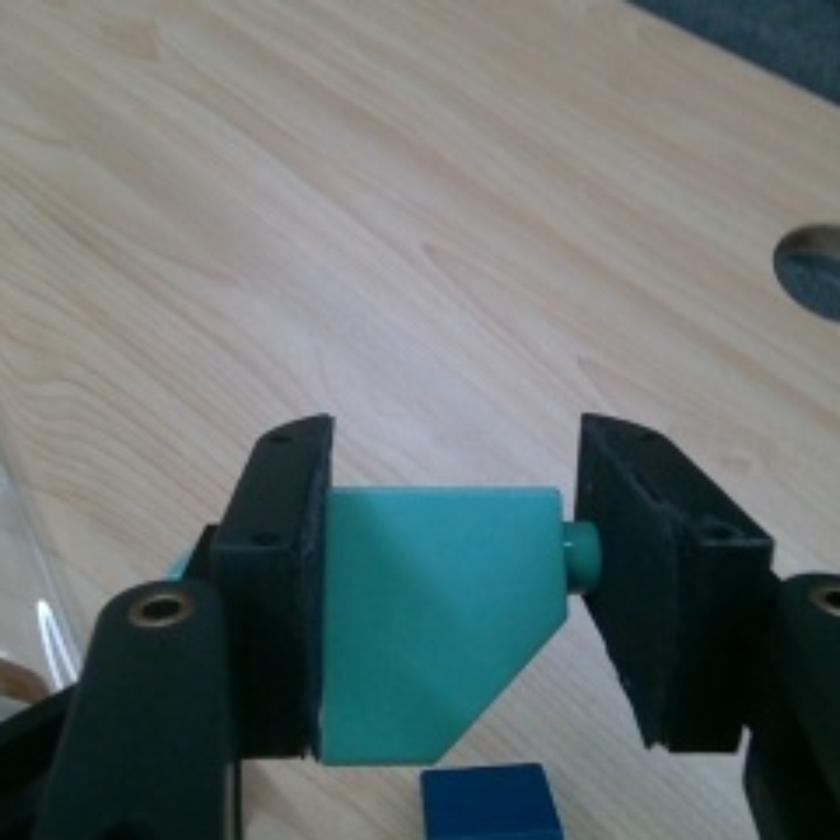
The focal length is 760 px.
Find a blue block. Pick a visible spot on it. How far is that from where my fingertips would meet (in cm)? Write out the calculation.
Where the fingertips would meet: at (451, 464), depth ≈ 11.2 cm
Blue block: at (491, 806), depth ≈ 18.1 cm
Forward = object depth − fingertip depth = 18.1 − 11.2 = 6.9 cm
Right of the fingertips ≈ 1.5 cm
Down from the fingertips ≈ 8.6 cm
Total distance = √(forward² + right² + down²) = √(6.9² + 1.5² + 8.6²) = 11.1 cm
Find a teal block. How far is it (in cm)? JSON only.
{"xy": [439, 638], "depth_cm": 9.2}
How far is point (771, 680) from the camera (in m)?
0.070
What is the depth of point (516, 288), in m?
0.285
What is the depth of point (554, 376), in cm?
26.6
